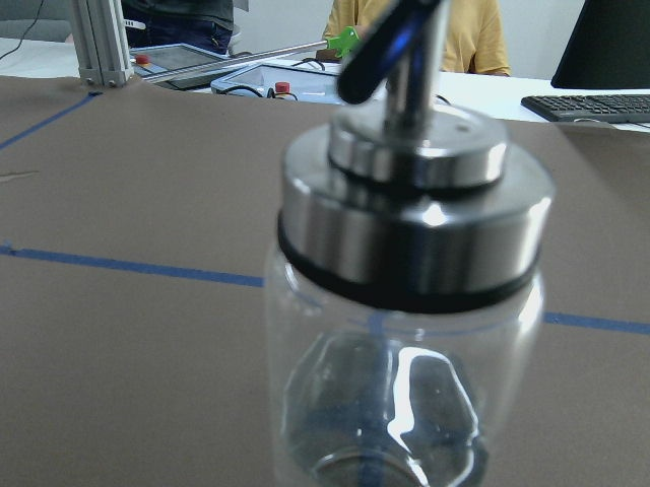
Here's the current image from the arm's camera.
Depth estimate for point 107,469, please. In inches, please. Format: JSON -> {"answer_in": 8.1}
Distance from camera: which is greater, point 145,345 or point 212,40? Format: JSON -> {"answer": "point 212,40"}
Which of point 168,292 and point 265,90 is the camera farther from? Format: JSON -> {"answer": "point 265,90"}
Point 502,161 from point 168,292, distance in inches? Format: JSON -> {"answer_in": 10.0}
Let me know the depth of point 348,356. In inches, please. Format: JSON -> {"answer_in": 6.5}
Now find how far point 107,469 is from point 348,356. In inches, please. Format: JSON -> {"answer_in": 5.0}
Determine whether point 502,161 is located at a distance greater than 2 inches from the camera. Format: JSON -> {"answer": true}
